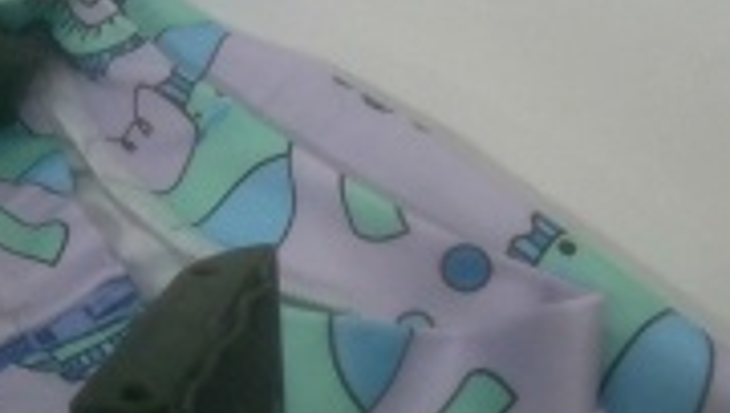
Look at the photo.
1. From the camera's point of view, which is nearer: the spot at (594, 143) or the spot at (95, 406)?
The spot at (95, 406).
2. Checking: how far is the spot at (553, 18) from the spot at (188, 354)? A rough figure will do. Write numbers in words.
Twelve centimetres.
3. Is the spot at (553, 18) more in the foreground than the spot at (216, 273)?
Nope.
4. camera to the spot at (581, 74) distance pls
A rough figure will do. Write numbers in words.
Seventeen centimetres.
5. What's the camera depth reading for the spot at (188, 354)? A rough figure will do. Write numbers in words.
Eight centimetres.
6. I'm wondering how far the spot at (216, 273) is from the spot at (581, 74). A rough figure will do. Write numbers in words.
Ten centimetres.
